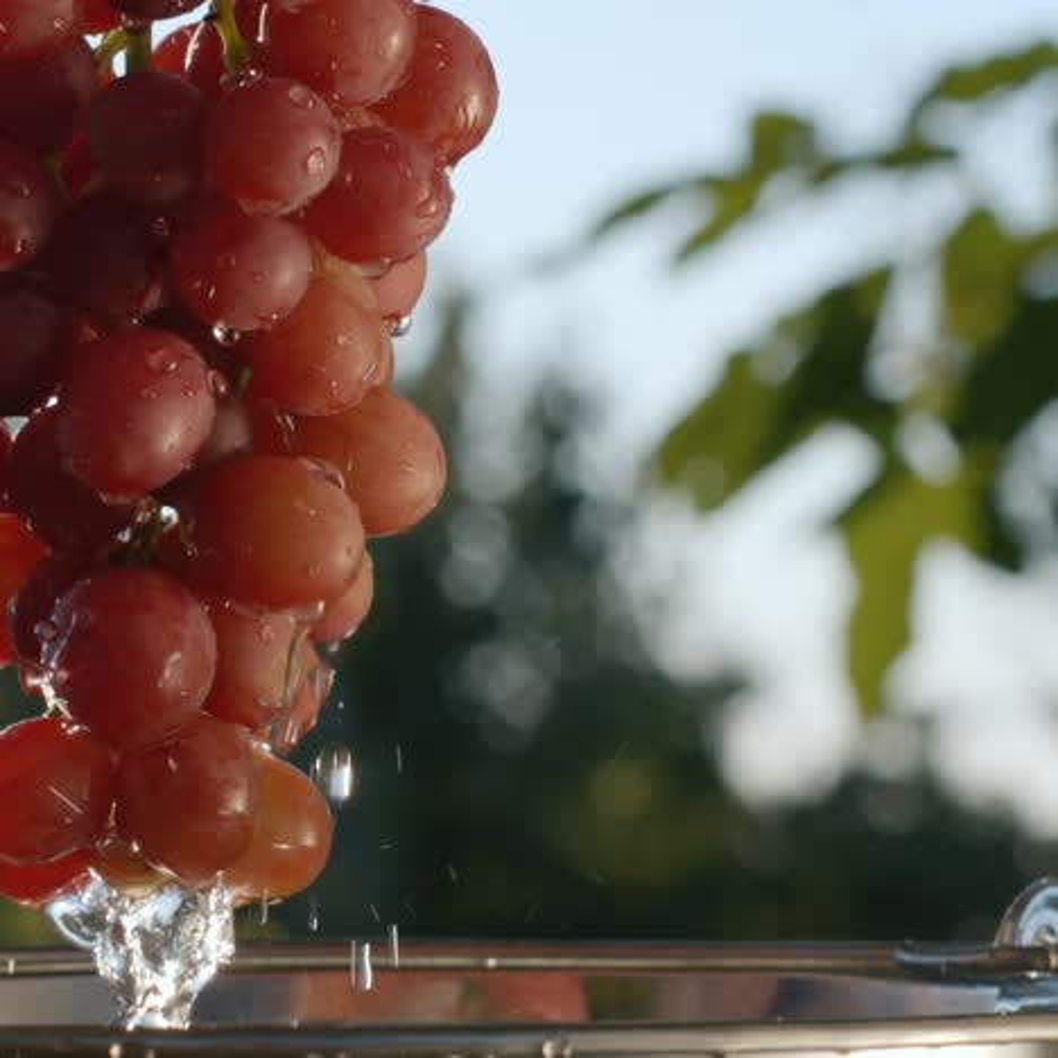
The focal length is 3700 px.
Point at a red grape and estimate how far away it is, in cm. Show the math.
Pixel: (274, 532)
Endpoints: (188, 505), (360, 559)
Size in pixels = sqrt((360 - 188)**2 + (559 - 505)**2) = 180 px
True size ~ 2.4 cm
Distance = focal length * true size / size in pixels = 3700 * 2.4 / 180 = 49.3 cm
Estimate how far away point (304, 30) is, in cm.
48.8
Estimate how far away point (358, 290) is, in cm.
50.1
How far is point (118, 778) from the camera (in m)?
0.499
